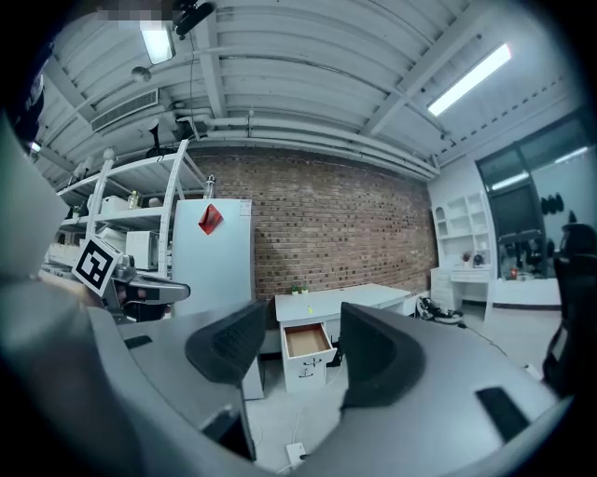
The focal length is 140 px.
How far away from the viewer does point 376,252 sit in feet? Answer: 5.6
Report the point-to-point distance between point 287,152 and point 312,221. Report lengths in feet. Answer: 3.1
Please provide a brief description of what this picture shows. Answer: A wide-angle view past a gripper's dark jaws shows a room with a brick wall, a white desk, shelving units and a tall pale cabinet or refrigerator bearing a red diamond-shaped decoration.
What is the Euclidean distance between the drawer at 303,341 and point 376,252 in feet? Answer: 4.6
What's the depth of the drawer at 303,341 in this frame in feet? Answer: 2.9
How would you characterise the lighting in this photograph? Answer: The room is lit by bright ceiling lights that cast a cool tone, while the edges of the image are dark.
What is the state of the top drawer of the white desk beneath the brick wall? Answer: Pulled open
